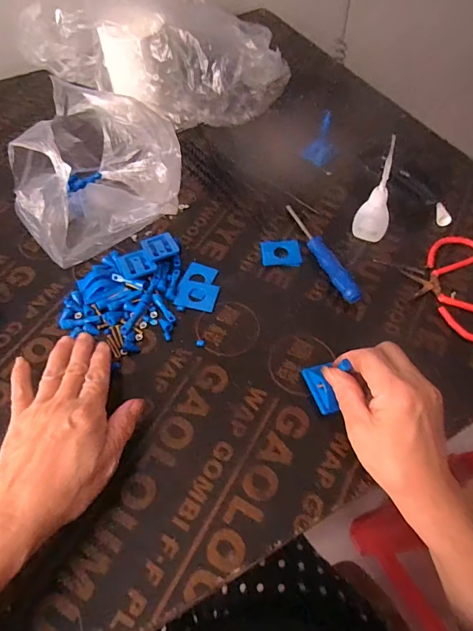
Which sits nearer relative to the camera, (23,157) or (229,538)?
(229,538)

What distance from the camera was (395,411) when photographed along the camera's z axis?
0.298 metres

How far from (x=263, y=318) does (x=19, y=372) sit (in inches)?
8.95

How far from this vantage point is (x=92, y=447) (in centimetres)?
30.8

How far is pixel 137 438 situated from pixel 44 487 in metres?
0.089

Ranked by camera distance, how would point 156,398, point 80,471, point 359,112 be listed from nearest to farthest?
point 80,471, point 156,398, point 359,112

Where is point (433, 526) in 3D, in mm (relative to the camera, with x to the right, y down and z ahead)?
(139, 148, 294)

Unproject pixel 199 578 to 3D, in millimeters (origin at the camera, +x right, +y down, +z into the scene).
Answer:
(-27, 191, 305)

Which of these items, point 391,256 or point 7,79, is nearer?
point 391,256

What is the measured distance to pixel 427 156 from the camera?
21.04 inches

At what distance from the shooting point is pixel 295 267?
457 millimetres

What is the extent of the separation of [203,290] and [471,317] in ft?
0.885

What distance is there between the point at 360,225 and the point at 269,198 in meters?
0.117

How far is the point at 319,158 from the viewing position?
553 millimetres

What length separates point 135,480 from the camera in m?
0.343

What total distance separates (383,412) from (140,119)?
0.374 m

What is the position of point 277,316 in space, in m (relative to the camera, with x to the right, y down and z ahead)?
(0.042, 0.001, 0.424)

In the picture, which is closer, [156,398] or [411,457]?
[411,457]

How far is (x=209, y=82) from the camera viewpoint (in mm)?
542

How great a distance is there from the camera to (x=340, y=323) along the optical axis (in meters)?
0.419

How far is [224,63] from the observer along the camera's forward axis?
549 mm

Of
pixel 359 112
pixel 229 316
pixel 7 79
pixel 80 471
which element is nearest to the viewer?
pixel 80 471

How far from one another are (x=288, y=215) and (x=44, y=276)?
0.285 metres
